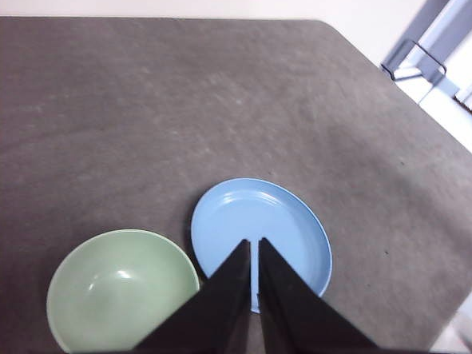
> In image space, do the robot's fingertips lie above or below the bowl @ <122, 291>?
above
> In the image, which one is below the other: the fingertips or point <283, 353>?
point <283, 353>
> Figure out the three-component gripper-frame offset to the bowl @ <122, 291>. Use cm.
14.5 to the left, 19.9 down, 21.7 forward
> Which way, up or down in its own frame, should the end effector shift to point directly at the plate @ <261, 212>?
down
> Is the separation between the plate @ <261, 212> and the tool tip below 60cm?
yep
